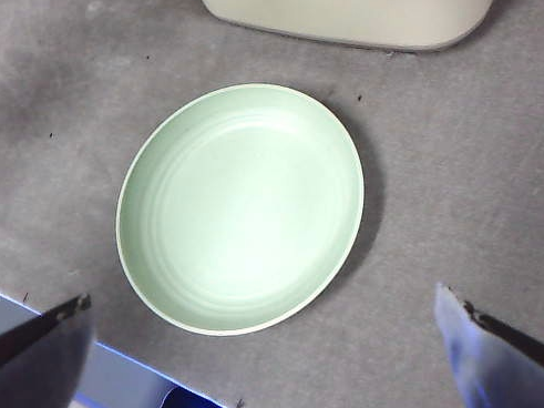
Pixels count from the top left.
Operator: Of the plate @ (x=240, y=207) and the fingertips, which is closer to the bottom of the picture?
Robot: the fingertips
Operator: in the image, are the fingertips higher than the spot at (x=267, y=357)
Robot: yes
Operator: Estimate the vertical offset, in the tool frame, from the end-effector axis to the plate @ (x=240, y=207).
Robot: 0.065 metres down
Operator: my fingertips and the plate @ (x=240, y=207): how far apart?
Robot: 0.257 metres
